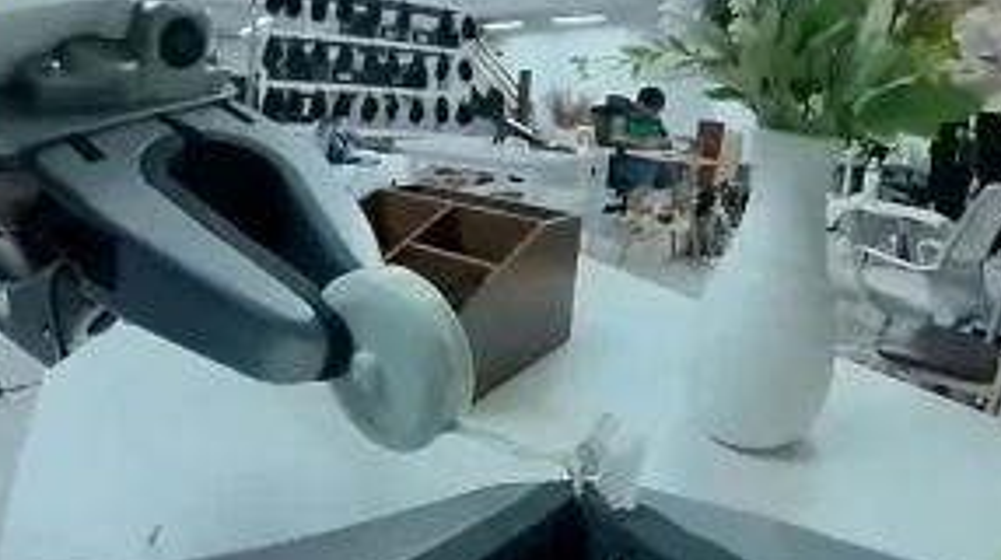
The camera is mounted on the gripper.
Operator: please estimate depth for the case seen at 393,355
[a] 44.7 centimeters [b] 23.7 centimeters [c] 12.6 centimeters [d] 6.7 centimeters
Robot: c
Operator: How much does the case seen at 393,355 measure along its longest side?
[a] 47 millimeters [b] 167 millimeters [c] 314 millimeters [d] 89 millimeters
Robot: a
